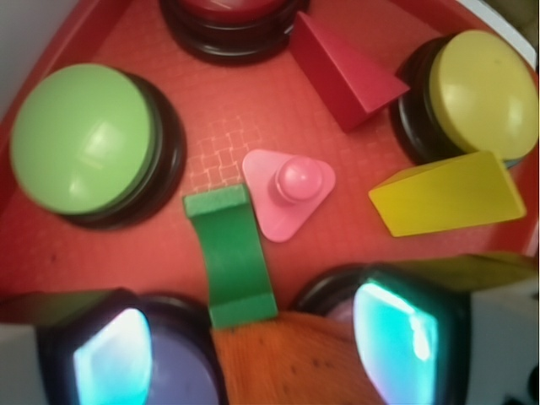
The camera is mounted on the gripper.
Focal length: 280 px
### What length does the small dark green wooden block located at (232, 257) have?
a: 6.2 centimeters
b: 33.0 centimeters
c: 10.8 centimeters
d: 18.9 centimeters
a

### Hey, how wide's the small dark green wooden block located at (232, 257)?
a: 0.8 centimeters
b: 1.5 centimeters
c: 2.9 centimeters
d: 5.7 centimeters
c

### Measure the yellow button located at (481, 89) to the green button located at (80, 139), straight line.
a: 32.5 centimeters
b: 19.0 centimeters
c: 95.0 centimeters
d: 55.6 centimeters
b

### Range to the small dark green wooden block located at (232, 257)?
a: 13.9 centimeters
b: 8.0 centimeters
c: 24.4 centimeters
d: 4.5 centimeters
a

